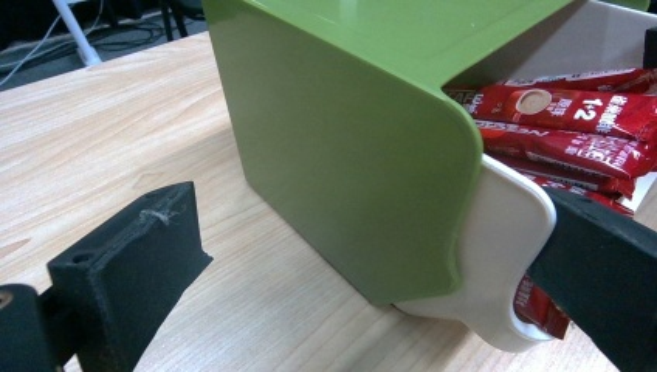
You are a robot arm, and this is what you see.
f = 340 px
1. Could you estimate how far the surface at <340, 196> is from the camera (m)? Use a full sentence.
Along the camera's viewing axis, the surface at <340, 196> is 0.141 m out.
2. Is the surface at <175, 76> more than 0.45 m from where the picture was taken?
no
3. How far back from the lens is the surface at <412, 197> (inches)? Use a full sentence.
Relative to the camera, the surface at <412, 197> sits at a depth of 4.1 in.
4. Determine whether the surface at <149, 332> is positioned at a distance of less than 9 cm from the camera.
yes
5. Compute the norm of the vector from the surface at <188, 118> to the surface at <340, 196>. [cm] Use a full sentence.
Measured point to point, the surface at <188, 118> and the surface at <340, 196> are 19.7 cm apart.
